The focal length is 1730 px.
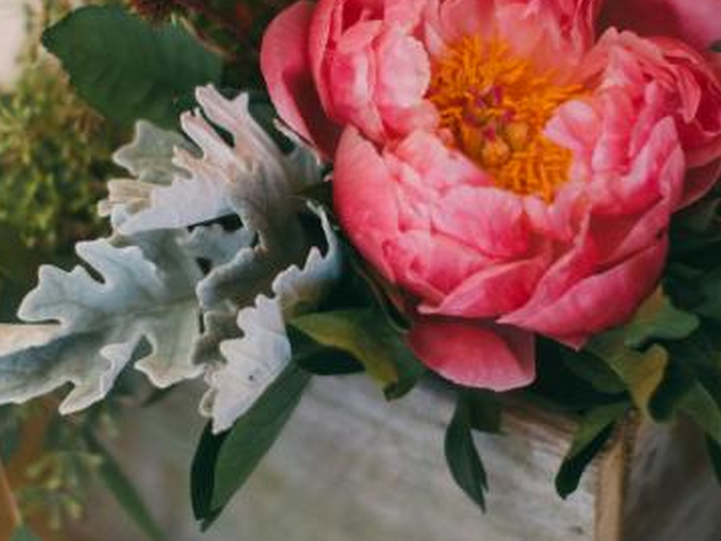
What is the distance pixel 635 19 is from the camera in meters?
0.62

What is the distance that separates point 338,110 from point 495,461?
0.50 feet

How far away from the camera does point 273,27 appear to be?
585mm

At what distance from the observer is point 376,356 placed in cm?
57

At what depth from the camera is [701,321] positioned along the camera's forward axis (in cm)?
62

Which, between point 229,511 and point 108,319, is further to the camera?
point 229,511

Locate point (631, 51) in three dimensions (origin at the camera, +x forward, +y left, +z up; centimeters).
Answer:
(58, -9, 7)

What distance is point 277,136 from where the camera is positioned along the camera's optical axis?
62 centimetres

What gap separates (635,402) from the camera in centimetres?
58

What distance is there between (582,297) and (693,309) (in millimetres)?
68

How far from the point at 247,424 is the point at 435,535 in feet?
0.41

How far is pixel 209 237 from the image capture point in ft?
2.01

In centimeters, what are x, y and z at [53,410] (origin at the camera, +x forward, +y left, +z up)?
(75, 13, -6)

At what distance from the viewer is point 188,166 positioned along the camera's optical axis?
57 centimetres

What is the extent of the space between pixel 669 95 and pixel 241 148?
14 centimetres

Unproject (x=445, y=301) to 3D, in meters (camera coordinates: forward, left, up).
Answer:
(0.56, -0.03, -0.01)

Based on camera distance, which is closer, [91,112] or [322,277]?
[322,277]

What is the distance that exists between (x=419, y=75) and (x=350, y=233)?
2.3 inches

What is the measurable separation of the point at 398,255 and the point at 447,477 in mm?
133

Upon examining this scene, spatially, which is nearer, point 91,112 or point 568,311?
point 568,311

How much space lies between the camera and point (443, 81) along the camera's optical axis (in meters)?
0.58
